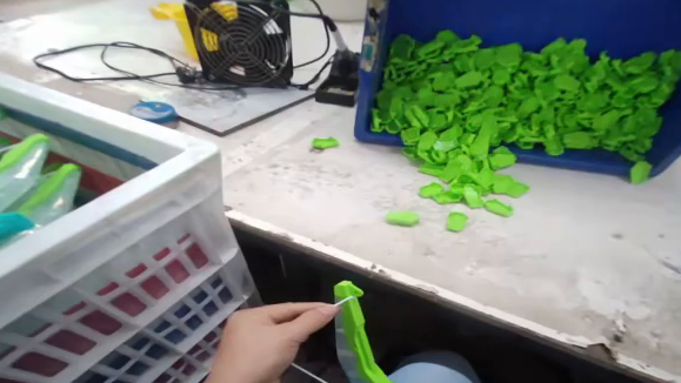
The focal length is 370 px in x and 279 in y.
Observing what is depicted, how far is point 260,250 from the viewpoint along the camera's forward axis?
0.492 m

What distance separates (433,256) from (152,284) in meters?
0.301

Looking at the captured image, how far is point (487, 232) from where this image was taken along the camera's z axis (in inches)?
18.44

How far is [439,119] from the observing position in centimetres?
60.5

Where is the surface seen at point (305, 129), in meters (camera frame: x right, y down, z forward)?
(-0.054, -0.120, 0.665)

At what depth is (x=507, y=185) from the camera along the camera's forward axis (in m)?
0.543

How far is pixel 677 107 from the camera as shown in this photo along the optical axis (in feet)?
1.973

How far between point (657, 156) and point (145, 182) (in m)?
0.673

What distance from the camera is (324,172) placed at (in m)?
0.559

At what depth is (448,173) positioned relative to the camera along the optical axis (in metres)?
0.551

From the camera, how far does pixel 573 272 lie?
41.0cm

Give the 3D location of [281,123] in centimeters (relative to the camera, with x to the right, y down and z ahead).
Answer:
(-9.2, -13.3, 67.1)

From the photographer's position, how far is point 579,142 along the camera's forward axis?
0.625m

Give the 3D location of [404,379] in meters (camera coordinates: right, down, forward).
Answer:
(0.077, 0.296, 0.389)
